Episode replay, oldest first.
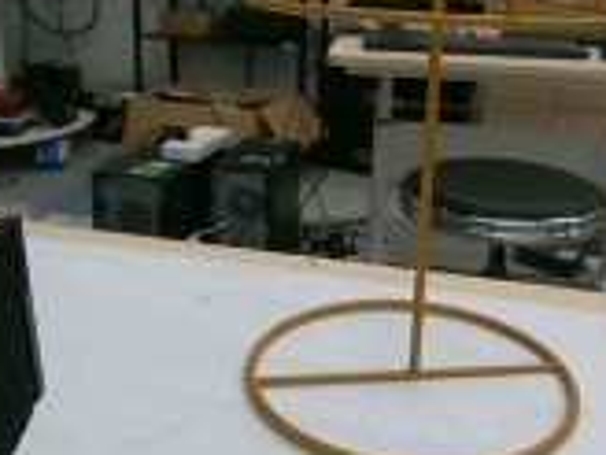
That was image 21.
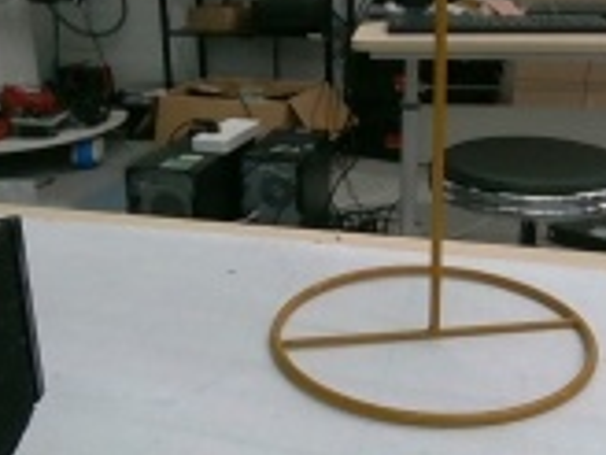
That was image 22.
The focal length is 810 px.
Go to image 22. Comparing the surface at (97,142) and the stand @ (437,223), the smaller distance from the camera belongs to the stand @ (437,223).
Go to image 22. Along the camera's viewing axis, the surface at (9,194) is 265 centimetres out.
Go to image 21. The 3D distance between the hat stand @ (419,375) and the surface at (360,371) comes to 3 centimetres.
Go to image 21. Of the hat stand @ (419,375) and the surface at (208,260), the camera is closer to the hat stand @ (419,375).
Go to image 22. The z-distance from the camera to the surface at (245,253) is 51 centimetres.
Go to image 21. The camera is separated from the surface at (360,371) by 39 centimetres.
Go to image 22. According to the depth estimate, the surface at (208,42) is 344 centimetres from the camera.
